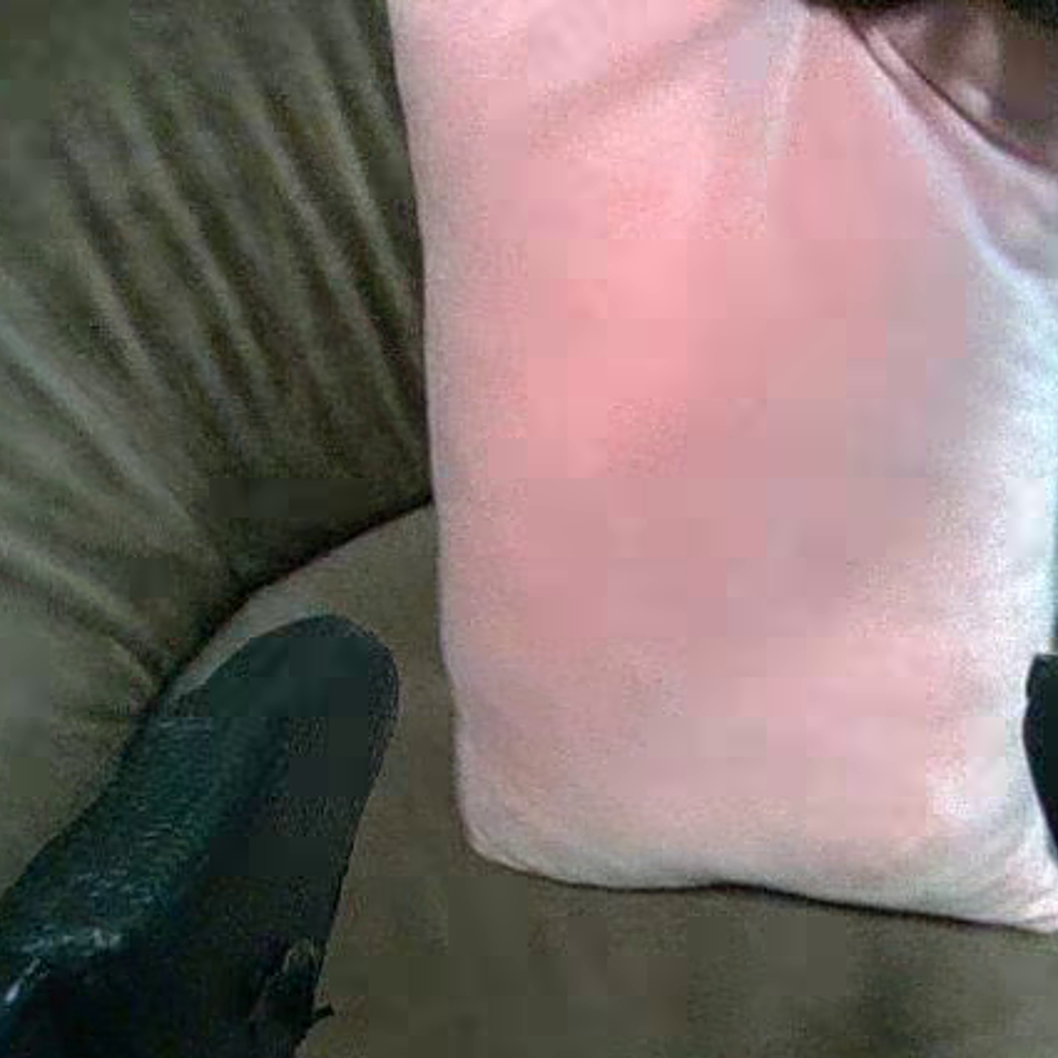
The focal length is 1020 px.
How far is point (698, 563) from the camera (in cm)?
37.6
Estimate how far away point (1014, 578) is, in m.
0.38
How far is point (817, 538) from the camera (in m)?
0.37
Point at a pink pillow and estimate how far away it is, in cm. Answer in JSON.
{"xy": [760, 250], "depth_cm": 33.0}
